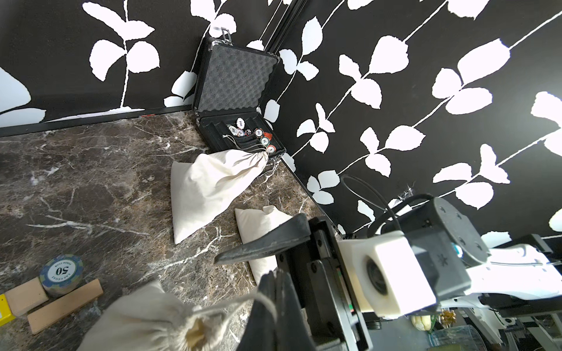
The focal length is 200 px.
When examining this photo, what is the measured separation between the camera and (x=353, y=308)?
15.3 centimetres

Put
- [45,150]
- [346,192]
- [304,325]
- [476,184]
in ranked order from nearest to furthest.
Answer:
[304,325], [45,150], [476,184], [346,192]

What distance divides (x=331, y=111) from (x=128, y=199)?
0.656 metres

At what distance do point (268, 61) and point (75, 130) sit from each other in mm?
562

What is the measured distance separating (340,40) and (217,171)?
0.552 m

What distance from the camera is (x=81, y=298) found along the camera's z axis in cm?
29.8

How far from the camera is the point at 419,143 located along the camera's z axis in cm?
61.1

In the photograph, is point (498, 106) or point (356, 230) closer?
point (498, 106)

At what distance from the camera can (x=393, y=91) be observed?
605mm

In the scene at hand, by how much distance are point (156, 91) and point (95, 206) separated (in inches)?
12.99

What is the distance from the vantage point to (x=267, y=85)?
790mm

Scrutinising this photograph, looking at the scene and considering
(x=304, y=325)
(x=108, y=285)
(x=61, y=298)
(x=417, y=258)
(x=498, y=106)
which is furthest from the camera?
(x=498, y=106)

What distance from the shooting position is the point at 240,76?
0.642 metres

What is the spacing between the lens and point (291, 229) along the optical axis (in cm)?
16.4

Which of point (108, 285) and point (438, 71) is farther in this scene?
point (438, 71)

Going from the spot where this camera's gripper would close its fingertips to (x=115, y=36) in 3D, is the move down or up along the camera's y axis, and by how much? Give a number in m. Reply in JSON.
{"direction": "up", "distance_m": 0.300}

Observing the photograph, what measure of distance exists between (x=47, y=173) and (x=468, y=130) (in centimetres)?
97.5

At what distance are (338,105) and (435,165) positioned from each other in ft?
1.157

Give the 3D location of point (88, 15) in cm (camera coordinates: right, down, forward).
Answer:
(-32.4, -25.1, 34.0)

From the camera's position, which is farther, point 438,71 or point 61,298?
point 438,71

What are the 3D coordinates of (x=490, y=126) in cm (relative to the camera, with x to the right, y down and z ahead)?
(56.5, -10.7, 51.7)

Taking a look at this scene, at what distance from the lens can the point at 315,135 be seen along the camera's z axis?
0.788 m

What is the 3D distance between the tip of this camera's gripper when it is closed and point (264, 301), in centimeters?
2.3

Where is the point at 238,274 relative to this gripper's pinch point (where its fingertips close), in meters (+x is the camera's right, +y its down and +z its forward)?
(-0.090, 0.180, 0.370)

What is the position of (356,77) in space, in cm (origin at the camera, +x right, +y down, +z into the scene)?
(26.4, -28.6, 64.4)

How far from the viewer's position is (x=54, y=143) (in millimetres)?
391

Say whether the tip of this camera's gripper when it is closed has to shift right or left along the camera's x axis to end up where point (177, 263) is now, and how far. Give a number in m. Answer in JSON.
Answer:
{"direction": "left", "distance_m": 0.204}
